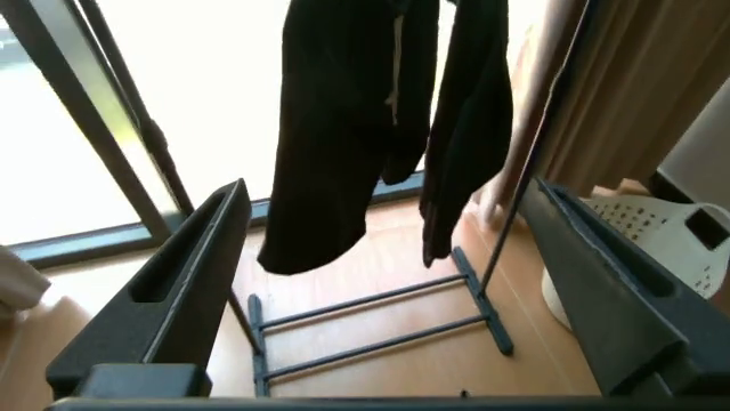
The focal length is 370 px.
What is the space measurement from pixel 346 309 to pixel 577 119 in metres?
0.990

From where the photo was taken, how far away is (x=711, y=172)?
1.441m

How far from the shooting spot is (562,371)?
3.765 feet

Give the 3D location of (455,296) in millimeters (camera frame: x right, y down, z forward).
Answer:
(344, 323, 1329)

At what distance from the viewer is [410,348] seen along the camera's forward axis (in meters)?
1.200

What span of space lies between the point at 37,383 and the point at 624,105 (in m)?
2.115

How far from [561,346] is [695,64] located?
36.24 inches

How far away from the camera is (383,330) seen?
124.3 cm

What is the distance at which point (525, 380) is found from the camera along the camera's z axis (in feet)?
3.715

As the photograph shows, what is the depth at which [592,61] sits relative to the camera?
102.2 cm

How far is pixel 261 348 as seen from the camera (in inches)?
47.79

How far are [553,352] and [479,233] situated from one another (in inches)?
20.33

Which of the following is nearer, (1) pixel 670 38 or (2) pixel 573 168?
(1) pixel 670 38

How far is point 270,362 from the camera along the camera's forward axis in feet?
3.881

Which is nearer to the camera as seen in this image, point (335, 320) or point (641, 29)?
point (641, 29)

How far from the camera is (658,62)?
3.311ft

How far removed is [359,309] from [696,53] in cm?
125.0

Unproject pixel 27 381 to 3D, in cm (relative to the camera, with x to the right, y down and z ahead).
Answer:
(-113.3, 59.7, 125.0)

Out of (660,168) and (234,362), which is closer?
(234,362)

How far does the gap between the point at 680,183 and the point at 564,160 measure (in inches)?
28.08

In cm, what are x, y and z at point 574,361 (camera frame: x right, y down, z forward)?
(68.7, 49.6, 116.9)
